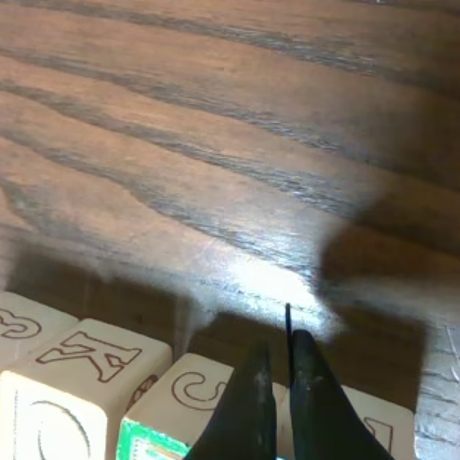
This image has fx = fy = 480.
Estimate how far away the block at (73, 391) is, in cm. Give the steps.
Physical size ≈ 3.3 cm
Edges: (2, 391), (145, 391)
Apparent size = 145 - 2 = 143 px
Depth = focal length · physical size / apparent size = 480 · 3.3 / 143 = 11.1 cm
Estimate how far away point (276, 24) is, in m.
0.11
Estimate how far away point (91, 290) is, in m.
0.14
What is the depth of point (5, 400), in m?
0.11
